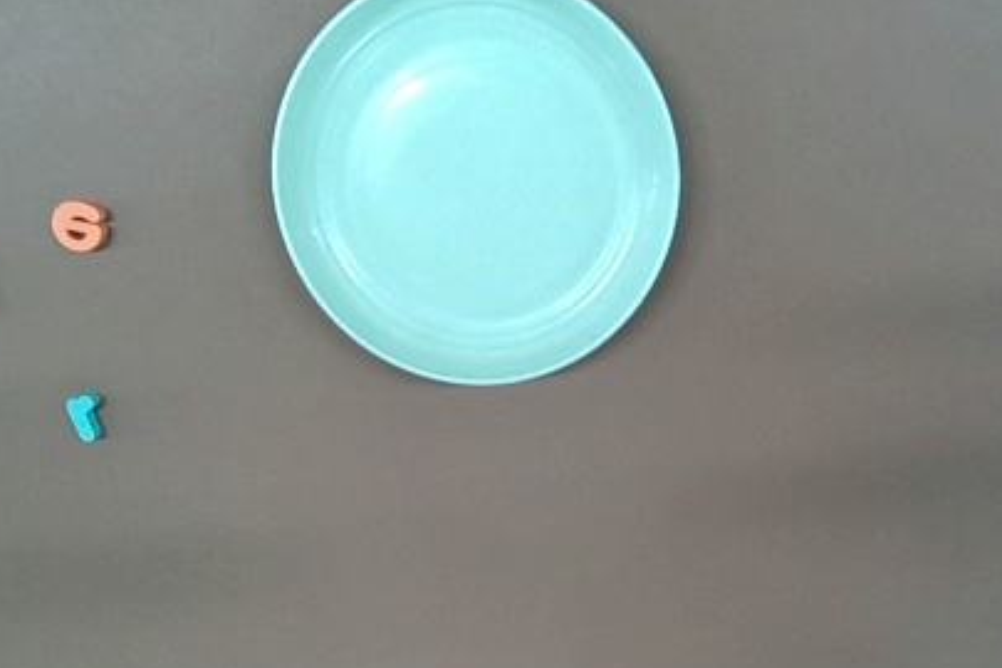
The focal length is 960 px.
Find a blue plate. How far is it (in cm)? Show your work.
Position in the image: (481, 157)
Edge pixels: (327, 25), (625, 323)
Size in the image = √((625 − 327)² + (323 − 25)²) = 421 px
Physical size ≈ 19.9 cm
Depth = focal length × physical size / size in the image = 960 × 19.9 / 421 = 45.4 cm
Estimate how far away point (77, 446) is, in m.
0.541
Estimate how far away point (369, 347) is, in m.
0.495
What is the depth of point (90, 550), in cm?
56.4
